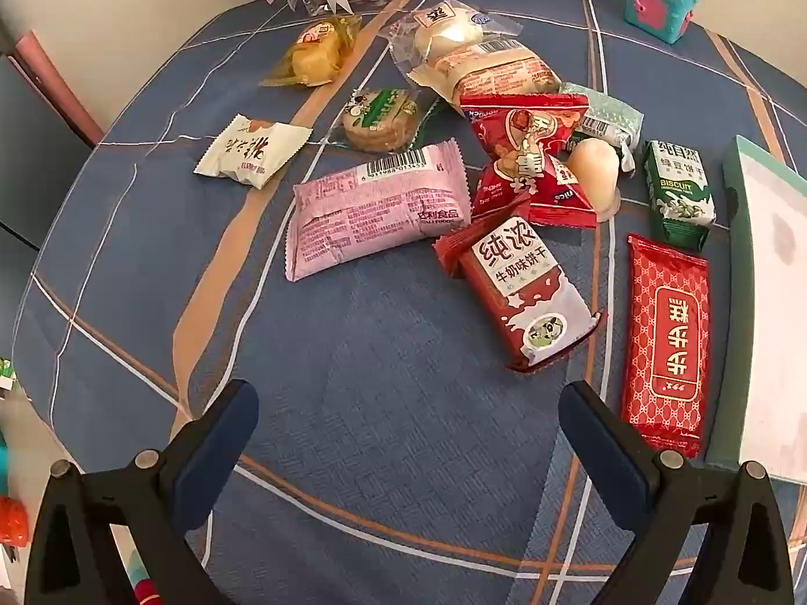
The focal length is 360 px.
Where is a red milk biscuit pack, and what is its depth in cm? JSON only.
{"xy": [518, 289], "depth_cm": 15.5}
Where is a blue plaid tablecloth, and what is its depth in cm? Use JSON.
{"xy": [385, 404], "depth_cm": 16.7}
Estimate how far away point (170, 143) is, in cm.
29.4
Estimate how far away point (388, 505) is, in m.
0.146
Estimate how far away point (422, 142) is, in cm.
23.3
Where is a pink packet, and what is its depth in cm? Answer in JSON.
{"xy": [377, 211], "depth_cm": 17.6}
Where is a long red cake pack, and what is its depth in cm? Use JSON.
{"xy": [666, 341], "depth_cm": 14.5}
